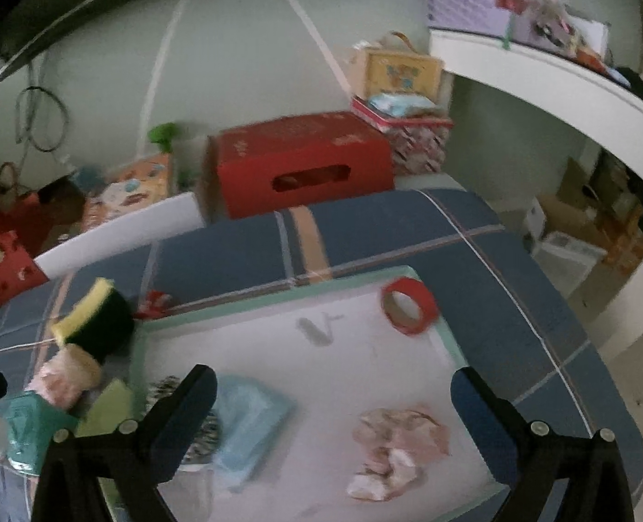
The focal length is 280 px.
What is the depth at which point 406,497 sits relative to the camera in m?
0.15

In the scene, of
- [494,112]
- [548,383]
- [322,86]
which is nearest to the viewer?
[548,383]

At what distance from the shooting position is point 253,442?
0.571ft

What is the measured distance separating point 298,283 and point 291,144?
1.025ft

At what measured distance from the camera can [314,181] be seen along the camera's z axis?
1.674 ft

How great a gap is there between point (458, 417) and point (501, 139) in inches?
41.39

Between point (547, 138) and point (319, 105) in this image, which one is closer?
point (319, 105)

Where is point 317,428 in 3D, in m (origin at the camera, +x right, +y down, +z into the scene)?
(-0.004, 0.136, 0.200)

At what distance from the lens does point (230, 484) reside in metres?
0.16

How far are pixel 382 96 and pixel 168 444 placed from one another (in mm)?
661

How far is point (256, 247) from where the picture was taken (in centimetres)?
36.3

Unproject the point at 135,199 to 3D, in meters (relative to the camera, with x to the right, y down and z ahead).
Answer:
(-0.363, -0.128, 0.453)

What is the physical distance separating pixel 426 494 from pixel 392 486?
43 mm

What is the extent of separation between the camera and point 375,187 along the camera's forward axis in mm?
542

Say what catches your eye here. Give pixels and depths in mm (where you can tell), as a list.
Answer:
- white curved shelf [600,100]
- white tray [281,298]: 269 mm
- red box [303,169]: 495 mm
- crumpled pink cloth [394,447]: 158 mm
- red tape roll [408,306]
- light blue pouch [249,420]: 182 mm

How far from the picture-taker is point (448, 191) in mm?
443

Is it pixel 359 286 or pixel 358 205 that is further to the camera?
pixel 358 205

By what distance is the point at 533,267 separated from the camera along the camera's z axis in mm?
310
